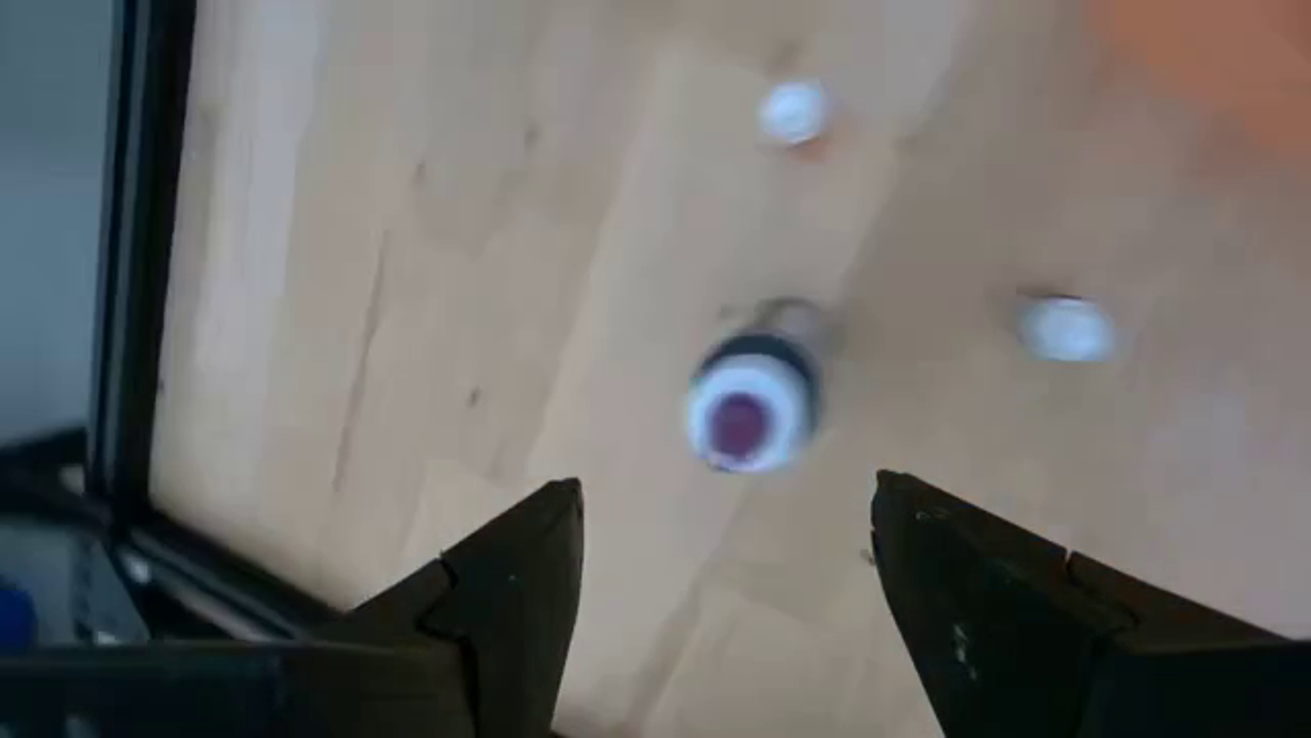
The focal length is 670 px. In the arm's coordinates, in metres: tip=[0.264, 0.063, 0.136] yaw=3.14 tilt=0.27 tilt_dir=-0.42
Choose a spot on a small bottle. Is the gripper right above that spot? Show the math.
Small bottle: at (752, 398)
Going straight down, the gripper lands at: (763, 394)
Gap right in the picture ≈ -0.002 m
Gap up in the picture ≈ -0.001 m
Picture right, in the arm's axes = (cos(yaw), sin(yaw)) = (cos(3.14), sin(3.14)) = (-1.000, 0.002)
Picture up, in the arm's axes = (-sin(yaw), cos(yaw)) = (-0.002, -1.000)
Move = gap right * picture right + gap up * picture up = -0.002 * (-1.000, 0.002) + (-0.001) * (-0.002, -1.000) = (0.002, 0.001) m
New position = tip + move = (0.264, 0.063) + (0.002, 0.001) = (0.266, 0.064) m
Distance to move = sqrt(0.002^2 + 0.001^2) = 0.002 m
Lined up (within 0.02 m)? 0.002 < 0.02, so yes
